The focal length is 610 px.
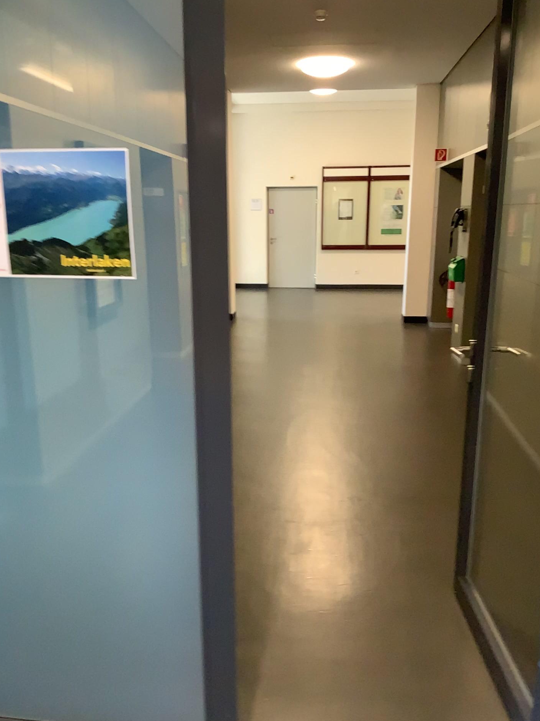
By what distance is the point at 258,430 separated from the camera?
4.39 meters

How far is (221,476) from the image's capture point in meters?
1.50

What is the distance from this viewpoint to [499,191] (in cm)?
213

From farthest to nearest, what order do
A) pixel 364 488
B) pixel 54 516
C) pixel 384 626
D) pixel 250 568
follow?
pixel 364 488 > pixel 250 568 > pixel 384 626 > pixel 54 516

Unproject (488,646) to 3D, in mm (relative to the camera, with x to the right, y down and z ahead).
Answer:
(788, 1029, 2230)

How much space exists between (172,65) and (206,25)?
11cm

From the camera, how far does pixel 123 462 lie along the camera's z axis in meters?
1.59

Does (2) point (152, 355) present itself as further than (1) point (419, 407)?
No

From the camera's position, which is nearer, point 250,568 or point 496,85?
point 496,85

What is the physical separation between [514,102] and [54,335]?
167 centimetres

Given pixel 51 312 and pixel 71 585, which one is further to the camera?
pixel 71 585

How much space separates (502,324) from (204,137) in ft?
4.72

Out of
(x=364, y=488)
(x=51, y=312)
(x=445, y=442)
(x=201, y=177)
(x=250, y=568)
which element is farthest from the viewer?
(x=445, y=442)

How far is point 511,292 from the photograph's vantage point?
88.8 inches

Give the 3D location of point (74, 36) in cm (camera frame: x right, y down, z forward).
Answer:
(-43, -72, 134)

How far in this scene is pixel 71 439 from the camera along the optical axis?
159cm

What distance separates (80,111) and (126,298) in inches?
17.2

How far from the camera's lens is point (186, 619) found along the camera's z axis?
5.54 ft

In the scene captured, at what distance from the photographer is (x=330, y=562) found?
279cm

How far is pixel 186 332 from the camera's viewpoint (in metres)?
1.43

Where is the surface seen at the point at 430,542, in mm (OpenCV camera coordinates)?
(775, 877, 2969)

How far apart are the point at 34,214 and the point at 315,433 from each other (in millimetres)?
3158

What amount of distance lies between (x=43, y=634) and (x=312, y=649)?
97cm
